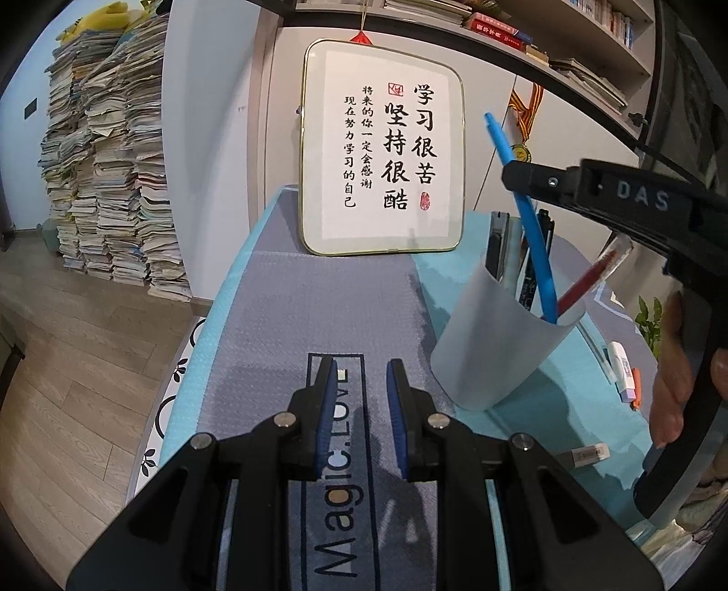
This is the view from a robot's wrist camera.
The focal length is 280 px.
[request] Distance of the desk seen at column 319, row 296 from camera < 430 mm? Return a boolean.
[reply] True
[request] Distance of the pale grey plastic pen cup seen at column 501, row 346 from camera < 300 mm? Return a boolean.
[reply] True
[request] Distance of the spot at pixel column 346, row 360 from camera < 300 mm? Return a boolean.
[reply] True
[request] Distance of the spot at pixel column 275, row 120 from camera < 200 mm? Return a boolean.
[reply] False
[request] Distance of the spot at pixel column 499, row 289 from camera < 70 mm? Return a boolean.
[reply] False
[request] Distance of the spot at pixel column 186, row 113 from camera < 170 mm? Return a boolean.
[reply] False
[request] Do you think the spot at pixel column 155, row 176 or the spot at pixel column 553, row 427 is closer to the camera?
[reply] The spot at pixel column 553, row 427
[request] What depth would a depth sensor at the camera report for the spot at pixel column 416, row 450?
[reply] About 69 mm
